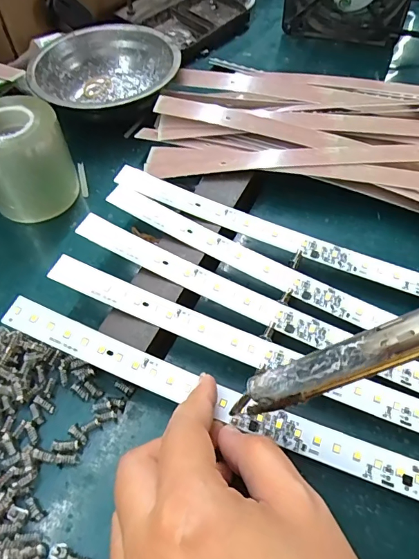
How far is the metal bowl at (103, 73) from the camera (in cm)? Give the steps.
Endpoints: (28, 85), (180, 50)
Actual size ≈ 13.8 cm
Apparent size = √((180 − 28)² + (85 − 50)²) = 156 px
Focal length ≈ 430 px
Distance from the camera = focal length × actual size ÷ apparent size = 430 × 13.8 ÷ 156 = 38.0 cm
